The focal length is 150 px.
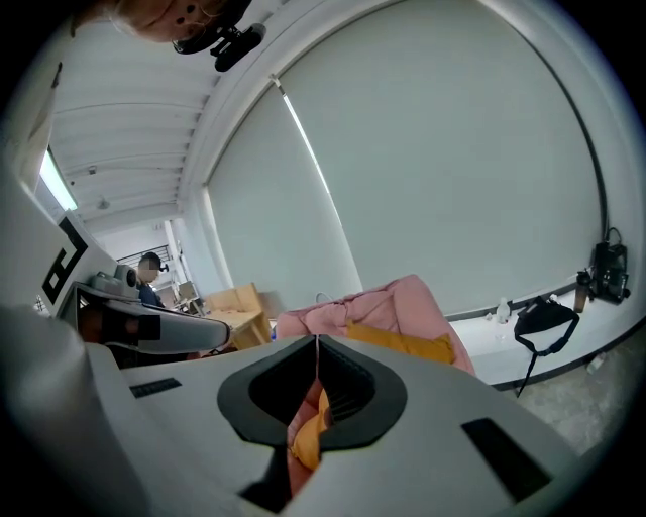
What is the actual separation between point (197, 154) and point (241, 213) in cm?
97.0

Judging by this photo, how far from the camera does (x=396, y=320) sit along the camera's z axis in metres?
0.547

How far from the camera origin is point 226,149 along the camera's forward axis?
4.172ft

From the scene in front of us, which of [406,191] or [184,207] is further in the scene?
[184,207]

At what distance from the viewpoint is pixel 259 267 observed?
144.1 cm

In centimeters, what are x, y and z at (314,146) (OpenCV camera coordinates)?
(-5.1, -68.4, 83.6)

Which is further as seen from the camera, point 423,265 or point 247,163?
point 247,163

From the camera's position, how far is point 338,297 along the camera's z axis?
42.70 inches

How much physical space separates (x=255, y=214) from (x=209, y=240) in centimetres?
95.6

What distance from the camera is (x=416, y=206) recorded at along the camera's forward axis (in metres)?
0.662

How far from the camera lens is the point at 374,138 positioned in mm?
657

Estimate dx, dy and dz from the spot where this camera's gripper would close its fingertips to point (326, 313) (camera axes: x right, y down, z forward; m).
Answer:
(0.024, 0.185, 0.503)

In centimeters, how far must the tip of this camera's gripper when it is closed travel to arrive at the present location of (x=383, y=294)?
55.2

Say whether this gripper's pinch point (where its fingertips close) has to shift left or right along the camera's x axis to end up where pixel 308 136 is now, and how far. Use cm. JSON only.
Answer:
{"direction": "left", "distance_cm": 8.4}

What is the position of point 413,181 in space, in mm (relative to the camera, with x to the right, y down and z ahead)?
(441, -364, 635)

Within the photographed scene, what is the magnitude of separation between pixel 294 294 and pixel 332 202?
0.838m

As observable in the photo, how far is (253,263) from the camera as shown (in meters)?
1.478

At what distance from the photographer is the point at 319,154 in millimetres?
837

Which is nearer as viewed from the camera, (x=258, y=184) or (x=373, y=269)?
(x=373, y=269)

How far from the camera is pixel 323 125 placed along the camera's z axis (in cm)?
76.3

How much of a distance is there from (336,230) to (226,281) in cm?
163.0

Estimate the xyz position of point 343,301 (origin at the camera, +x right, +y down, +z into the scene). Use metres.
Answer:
(0.091, 0.195, 0.638)

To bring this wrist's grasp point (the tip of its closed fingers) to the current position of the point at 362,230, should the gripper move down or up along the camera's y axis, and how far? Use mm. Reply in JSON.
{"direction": "up", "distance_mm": 197}

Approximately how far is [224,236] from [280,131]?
133.4 centimetres

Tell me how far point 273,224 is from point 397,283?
100.8cm

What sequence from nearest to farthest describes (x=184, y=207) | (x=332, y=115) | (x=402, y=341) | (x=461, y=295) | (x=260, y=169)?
(x=402, y=341) → (x=461, y=295) → (x=332, y=115) → (x=260, y=169) → (x=184, y=207)

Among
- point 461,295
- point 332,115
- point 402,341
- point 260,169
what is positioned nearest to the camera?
point 402,341
